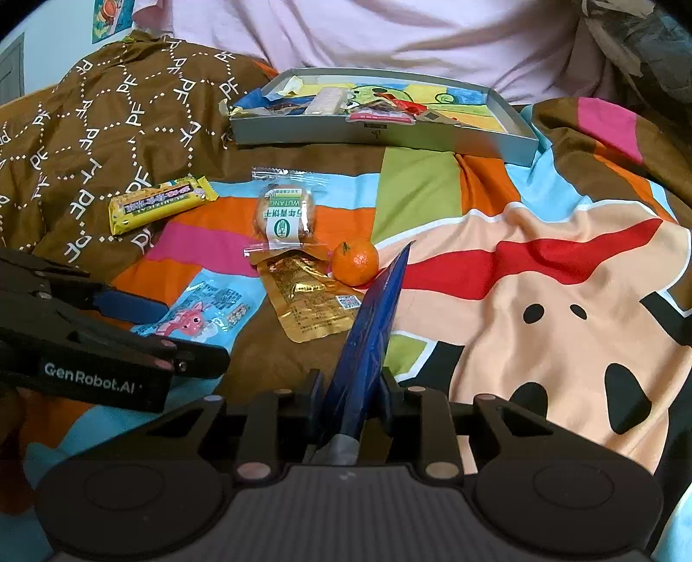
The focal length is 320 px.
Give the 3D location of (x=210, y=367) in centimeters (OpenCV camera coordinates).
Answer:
(-7.0, 3.4, 14.9)

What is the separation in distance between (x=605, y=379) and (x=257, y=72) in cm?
51.8

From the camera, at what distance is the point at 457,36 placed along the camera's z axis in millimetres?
369

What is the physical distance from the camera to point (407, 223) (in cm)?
25.8

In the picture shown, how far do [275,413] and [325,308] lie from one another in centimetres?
12.3

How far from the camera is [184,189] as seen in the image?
0.264 m

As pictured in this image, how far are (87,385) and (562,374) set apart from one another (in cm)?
20.2

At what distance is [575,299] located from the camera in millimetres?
173

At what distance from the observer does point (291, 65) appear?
17.19 inches

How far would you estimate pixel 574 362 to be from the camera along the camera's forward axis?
136mm

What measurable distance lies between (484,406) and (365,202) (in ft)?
0.726

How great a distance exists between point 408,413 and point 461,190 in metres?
0.240

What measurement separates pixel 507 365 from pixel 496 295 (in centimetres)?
5.4

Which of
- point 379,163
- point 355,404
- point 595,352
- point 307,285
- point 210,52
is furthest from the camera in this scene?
point 210,52

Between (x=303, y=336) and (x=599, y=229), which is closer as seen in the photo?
(x=303, y=336)

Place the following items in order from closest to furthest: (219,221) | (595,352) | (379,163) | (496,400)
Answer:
(496,400), (595,352), (219,221), (379,163)

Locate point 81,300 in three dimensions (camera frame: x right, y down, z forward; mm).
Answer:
(-158, 0, 140)

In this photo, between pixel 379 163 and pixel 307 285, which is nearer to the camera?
pixel 307 285

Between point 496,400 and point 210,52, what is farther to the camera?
point 210,52

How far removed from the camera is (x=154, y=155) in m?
0.273

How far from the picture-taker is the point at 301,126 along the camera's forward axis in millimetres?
303

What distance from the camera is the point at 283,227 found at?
0.239 metres

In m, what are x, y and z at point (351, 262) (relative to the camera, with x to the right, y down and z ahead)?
(0.002, -0.026, 0.223)
